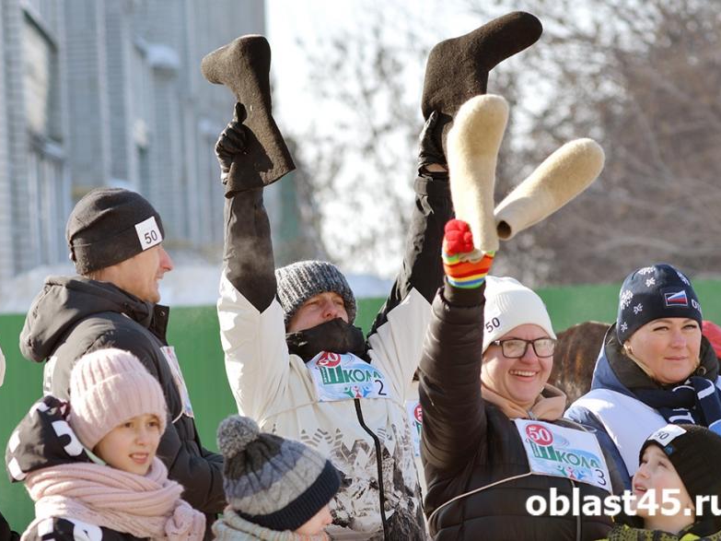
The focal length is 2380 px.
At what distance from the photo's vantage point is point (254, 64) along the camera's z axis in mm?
6738

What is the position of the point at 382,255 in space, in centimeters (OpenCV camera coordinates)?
(31, -21, 3345)

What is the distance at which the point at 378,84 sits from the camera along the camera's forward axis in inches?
1257

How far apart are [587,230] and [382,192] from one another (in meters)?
4.44

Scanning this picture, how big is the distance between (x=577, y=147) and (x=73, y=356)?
5.96 feet

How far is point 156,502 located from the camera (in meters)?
5.91

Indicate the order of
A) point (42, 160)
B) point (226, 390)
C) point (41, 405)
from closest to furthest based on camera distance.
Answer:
1. point (41, 405)
2. point (226, 390)
3. point (42, 160)

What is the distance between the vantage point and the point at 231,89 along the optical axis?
6.99 meters

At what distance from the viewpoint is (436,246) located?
7513 millimetres

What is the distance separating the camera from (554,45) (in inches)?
1114

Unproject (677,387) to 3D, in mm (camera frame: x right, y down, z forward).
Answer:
(1081, 399, 8128)

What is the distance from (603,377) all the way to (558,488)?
1.64 meters

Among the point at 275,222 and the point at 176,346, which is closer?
the point at 176,346

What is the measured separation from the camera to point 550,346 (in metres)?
7.37

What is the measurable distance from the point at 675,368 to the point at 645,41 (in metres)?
20.9

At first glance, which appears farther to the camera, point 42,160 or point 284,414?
point 42,160

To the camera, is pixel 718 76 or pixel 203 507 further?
pixel 718 76

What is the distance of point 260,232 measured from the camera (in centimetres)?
690

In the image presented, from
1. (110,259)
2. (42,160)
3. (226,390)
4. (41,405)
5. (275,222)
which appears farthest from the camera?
(275,222)

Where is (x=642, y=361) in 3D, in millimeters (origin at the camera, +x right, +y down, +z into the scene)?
(971, 314, 8213)

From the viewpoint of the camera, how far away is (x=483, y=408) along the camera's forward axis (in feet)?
21.8

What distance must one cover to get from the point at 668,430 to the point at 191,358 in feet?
21.6

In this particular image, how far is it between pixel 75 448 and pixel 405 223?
88.5ft
